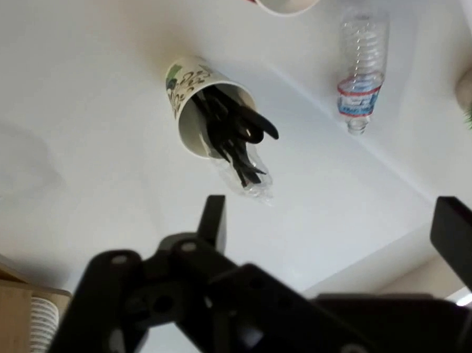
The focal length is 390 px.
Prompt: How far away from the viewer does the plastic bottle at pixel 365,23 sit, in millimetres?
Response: 514 mm or so.

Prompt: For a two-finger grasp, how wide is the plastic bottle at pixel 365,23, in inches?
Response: Around 2.3 in, I'd say.

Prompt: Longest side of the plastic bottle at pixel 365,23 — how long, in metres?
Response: About 0.177 m, I think.

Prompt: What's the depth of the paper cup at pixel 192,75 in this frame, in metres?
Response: The paper cup at pixel 192,75 sits about 0.408 m away.

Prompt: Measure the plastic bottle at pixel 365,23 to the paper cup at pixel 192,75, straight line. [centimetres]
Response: Close to 25.7 cm.

